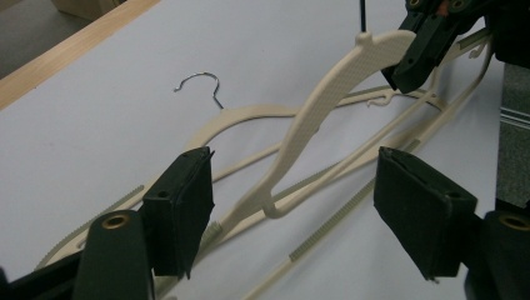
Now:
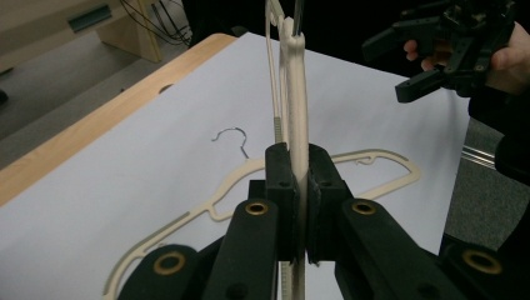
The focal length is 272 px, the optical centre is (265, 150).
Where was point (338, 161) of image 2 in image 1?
[346, 104]
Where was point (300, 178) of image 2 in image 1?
moved
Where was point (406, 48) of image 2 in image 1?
moved
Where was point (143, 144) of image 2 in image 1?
[81, 102]
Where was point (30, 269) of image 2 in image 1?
out of view
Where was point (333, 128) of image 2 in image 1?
[332, 64]
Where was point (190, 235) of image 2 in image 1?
hidden
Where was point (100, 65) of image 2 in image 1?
[59, 37]
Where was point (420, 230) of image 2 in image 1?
[464, 184]
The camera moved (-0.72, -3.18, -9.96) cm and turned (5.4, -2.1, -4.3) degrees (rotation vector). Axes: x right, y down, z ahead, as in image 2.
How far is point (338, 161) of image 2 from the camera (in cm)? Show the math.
In image 1: (346, 104)
Lens distortion: small
Without the rotation = (346, 104) rotated by (-5.4, 2.1, 4.3) degrees = (358, 136)
Shift in y = 136 - 161 = -25 px
Pixels from centre = 136 - 150 = -14 px
Depth = (focal length * move down - pixels from centre * move ahead) / shift = (272 * (-3.18) - (-14) * (-9.96)) / (-25) = (-864.96 - 139.44) / (-25) = -1004.4 / (-25) = 40.2 cm
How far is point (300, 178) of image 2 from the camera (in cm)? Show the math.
In image 1: it moved, so can't triangulate
Depth ≈ 8.9 cm
